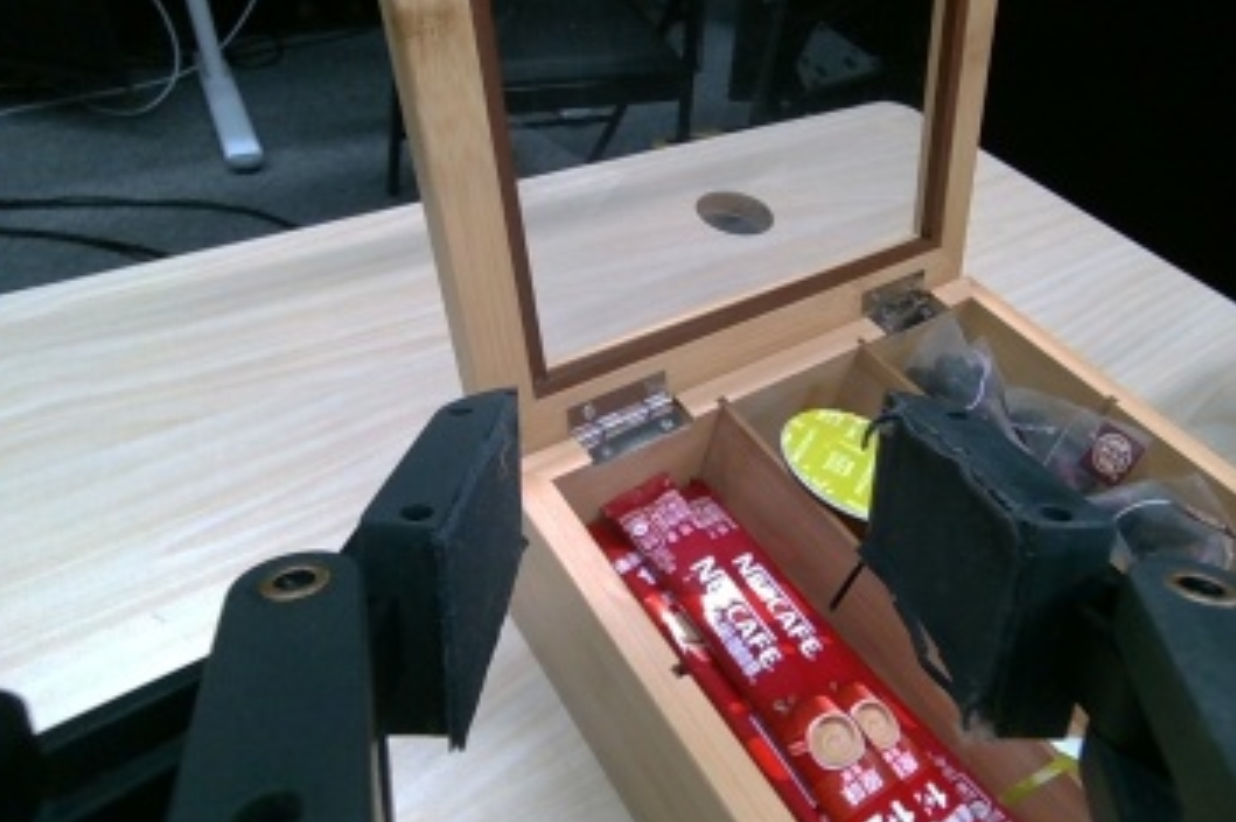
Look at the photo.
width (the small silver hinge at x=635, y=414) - 18 millimeters
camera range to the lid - 252 millimeters
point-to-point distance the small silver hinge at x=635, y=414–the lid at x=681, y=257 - 54 millimeters
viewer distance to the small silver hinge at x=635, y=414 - 249 millimeters
